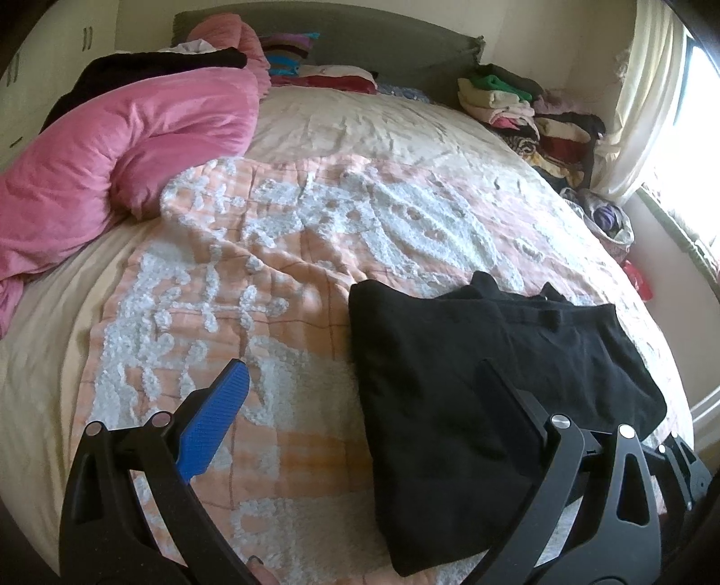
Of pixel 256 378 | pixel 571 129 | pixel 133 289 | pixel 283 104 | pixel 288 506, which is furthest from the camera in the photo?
pixel 571 129

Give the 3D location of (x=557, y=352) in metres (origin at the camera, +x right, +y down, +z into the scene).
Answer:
(0.215, 0.071, 0.239)

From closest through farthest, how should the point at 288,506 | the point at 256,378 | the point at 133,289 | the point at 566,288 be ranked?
the point at 288,506 < the point at 256,378 < the point at 133,289 < the point at 566,288

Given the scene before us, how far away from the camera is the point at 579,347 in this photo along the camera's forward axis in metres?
0.256

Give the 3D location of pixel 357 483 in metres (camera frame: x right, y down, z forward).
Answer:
(-0.001, 0.131, 0.150)

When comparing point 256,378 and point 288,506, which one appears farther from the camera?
point 256,378

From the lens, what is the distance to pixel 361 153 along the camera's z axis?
0.546m

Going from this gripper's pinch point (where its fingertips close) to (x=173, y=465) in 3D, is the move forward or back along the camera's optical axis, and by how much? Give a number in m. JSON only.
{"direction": "back", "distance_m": 0.085}

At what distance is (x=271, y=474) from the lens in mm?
144

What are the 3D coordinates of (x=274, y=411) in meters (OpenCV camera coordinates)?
(-0.059, 0.087, 0.174)

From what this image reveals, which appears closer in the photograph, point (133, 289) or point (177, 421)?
point (177, 421)

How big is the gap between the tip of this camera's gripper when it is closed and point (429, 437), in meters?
0.084

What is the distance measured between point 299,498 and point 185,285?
20.6 cm

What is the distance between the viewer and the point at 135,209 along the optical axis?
280mm

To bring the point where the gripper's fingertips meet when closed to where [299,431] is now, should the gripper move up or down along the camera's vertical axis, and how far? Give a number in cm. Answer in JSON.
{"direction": "down", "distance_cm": 6.4}

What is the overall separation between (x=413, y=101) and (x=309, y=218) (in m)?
1.424

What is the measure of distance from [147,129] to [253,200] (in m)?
0.219

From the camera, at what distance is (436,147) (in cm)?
70.8

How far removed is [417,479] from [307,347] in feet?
0.415

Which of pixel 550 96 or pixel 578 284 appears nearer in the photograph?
pixel 578 284

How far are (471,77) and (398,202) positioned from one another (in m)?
1.704

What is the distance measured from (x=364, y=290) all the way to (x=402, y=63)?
1.834m

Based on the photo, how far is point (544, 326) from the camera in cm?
26.6

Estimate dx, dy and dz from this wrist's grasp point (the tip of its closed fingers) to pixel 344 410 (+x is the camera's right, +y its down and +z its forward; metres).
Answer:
(-0.011, 0.054, 0.055)

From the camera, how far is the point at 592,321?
0.295 meters

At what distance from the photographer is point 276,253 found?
275mm

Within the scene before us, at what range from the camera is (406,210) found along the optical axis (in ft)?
1.270
